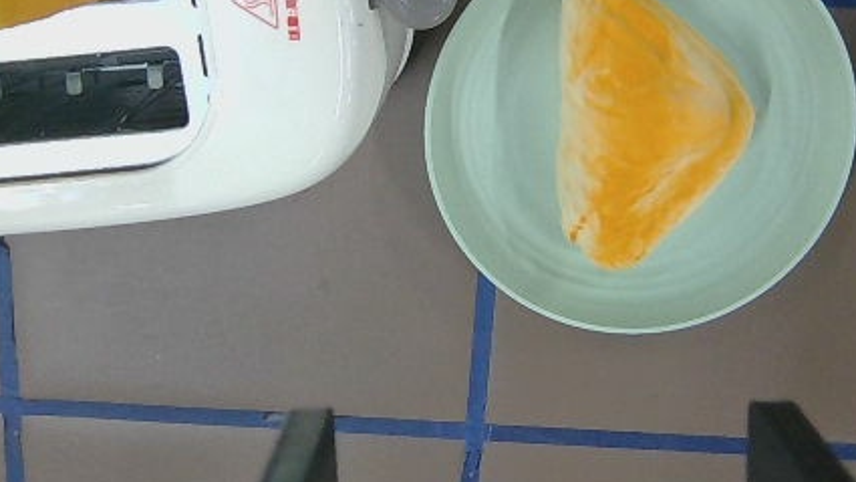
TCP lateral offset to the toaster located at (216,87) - Left: 9.1 cm.
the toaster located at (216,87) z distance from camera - 29.2 cm.
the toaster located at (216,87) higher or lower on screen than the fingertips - Higher.
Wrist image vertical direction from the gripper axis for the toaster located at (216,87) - Up.
